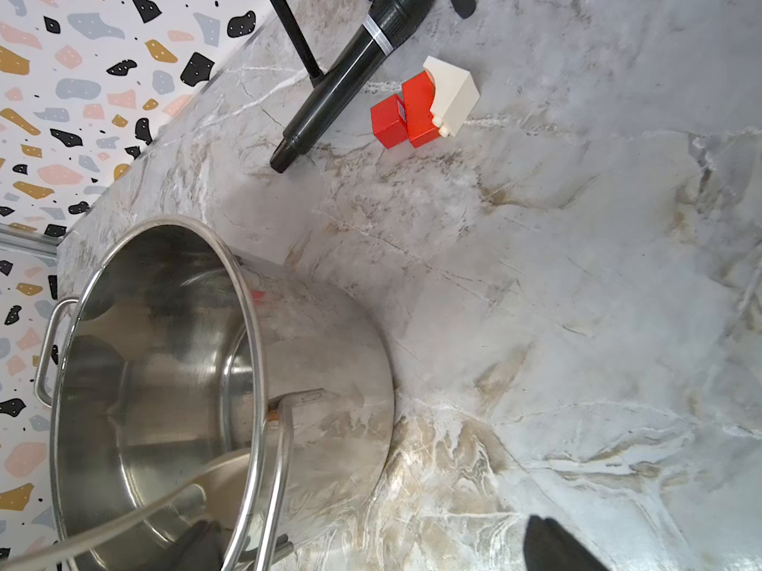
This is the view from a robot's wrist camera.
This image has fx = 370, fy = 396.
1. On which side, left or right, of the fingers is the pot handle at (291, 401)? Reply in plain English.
I'm going with left.
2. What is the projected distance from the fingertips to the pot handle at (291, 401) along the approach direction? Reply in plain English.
Approx. 0.108 meters.
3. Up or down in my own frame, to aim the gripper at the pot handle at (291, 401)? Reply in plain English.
Move down.
